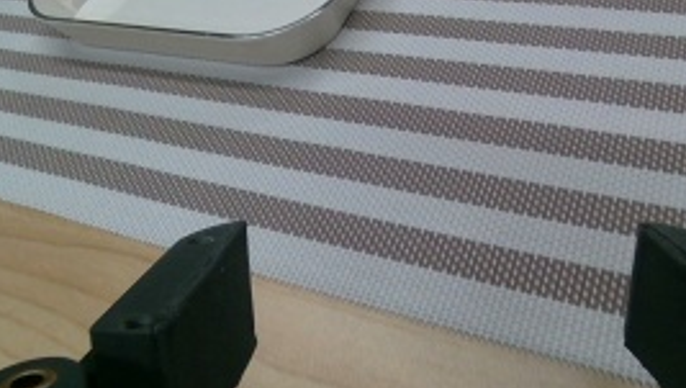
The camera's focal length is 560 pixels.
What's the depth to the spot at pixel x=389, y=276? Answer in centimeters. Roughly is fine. ~15 centimeters
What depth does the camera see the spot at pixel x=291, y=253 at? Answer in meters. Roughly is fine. ~0.16 meters
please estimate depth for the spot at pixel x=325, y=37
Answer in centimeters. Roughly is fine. ~21 centimeters
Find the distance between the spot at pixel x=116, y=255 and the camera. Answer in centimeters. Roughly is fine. ~18 centimeters
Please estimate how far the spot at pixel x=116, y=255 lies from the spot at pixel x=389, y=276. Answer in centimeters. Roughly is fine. ~9 centimeters
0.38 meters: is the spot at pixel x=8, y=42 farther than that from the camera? nope
